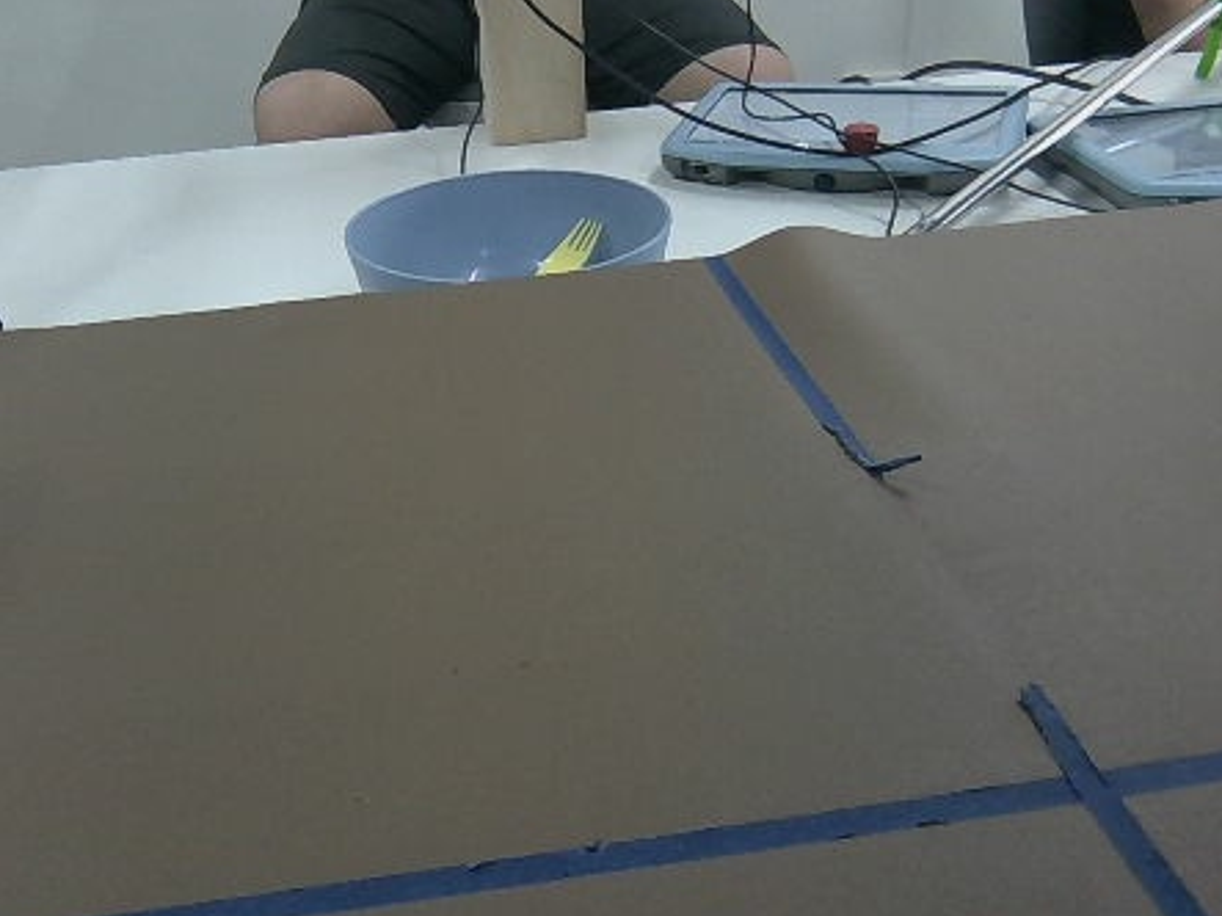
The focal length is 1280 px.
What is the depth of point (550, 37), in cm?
119.1
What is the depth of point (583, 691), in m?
0.389
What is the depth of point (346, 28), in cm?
137.9
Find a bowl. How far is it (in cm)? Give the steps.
Location: (478, 224)
Opposite edges: (345, 241), (669, 207)
Apparent span = √((669 - 345)² + (241 - 207)²) = 326 px
Physical span ≈ 19.7 cm
Depth = focal length · physical span / apparent span = 1280 · 19.7 / 326 = 77.3 cm
